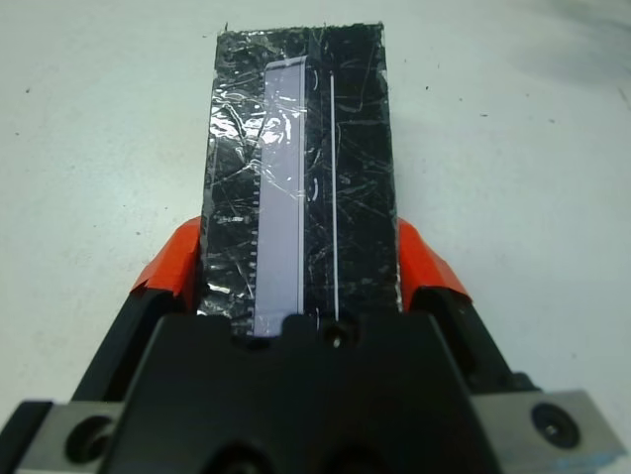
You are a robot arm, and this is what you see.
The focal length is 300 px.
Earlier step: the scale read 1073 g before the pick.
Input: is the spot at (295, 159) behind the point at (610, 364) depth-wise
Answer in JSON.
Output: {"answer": false}
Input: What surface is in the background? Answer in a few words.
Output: A white, speckled surface
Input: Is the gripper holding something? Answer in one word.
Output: Yes
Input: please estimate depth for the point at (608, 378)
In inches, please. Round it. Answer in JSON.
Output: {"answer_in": 5}
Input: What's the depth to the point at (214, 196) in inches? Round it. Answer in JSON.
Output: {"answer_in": 4}
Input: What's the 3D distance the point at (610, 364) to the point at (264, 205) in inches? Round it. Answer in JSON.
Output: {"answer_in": 7}
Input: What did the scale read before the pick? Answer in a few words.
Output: 1073 g
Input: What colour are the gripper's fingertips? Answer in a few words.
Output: Orange-red
